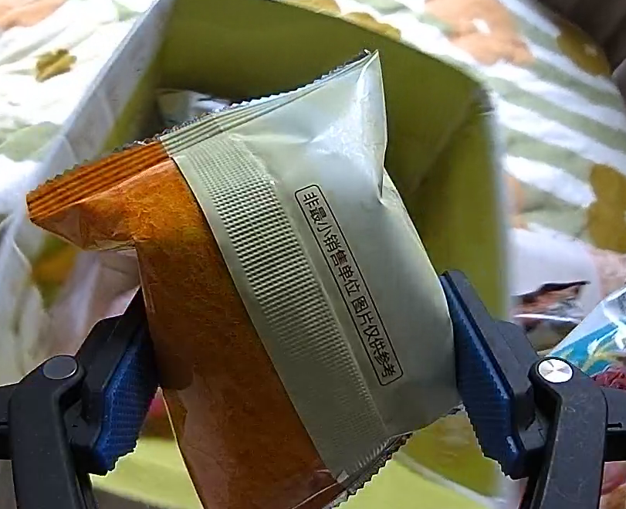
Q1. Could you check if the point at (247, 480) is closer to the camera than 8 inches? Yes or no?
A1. Yes

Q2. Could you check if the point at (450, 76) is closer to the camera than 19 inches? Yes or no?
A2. Yes

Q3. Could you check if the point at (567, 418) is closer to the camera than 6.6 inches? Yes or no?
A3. Yes

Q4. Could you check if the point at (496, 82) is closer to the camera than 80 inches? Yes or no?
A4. Yes

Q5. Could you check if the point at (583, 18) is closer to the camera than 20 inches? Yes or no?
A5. No

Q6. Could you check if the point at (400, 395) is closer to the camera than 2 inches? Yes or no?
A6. No

